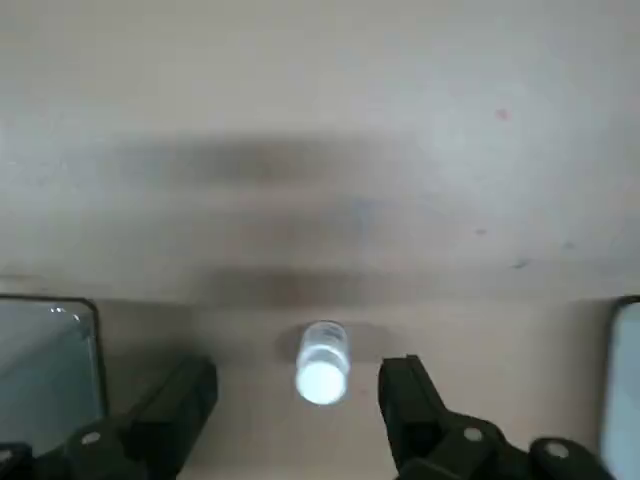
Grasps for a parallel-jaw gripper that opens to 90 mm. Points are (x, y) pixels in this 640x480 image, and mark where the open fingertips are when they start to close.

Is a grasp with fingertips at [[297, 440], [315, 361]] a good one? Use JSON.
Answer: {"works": false, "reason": "finger_hits_object"}

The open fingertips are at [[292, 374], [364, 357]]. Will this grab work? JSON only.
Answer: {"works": true}

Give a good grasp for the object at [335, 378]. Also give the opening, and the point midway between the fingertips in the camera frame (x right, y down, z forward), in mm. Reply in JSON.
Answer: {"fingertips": [[283, 352], [363, 361]], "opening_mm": 56, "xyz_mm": [0, 77, 265]}

